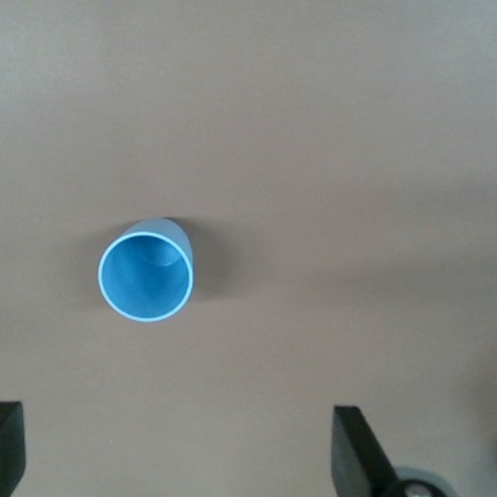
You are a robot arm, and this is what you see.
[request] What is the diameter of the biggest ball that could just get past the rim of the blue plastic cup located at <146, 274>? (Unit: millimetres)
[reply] 70
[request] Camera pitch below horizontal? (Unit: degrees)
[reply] 73
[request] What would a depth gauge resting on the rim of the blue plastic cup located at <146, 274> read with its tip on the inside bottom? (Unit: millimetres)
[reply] 101
